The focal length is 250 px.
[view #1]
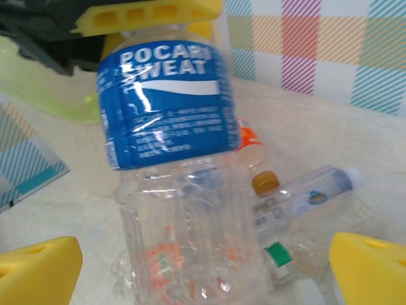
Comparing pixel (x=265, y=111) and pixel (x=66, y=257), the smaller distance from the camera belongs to pixel (x=66, y=257).
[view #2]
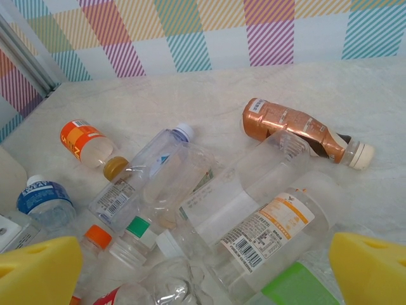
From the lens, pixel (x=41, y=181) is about 354 mm away.
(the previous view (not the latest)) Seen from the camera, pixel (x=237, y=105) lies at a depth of 621 mm.
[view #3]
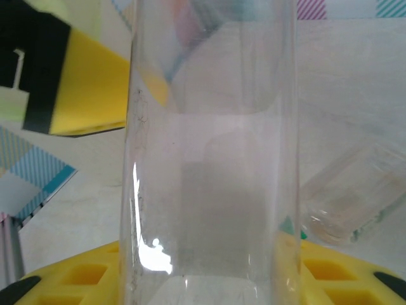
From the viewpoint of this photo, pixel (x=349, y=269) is 63 mm away.
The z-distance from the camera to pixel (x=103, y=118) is 125 mm.
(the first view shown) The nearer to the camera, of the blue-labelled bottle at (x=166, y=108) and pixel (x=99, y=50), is the blue-labelled bottle at (x=166, y=108).
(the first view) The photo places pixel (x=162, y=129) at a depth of 92 mm.
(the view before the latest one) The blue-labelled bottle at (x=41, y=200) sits 327 mm from the camera.
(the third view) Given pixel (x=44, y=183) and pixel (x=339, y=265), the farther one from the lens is pixel (x=44, y=183).
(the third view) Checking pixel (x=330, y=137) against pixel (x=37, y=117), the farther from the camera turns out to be pixel (x=330, y=137).
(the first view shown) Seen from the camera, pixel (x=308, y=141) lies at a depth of 466 mm.
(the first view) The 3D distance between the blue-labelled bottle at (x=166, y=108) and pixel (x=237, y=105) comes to 549 mm.
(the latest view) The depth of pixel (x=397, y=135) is 279 mm.
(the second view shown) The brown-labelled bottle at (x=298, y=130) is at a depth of 308 mm.
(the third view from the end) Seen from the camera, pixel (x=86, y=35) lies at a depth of 100 mm.
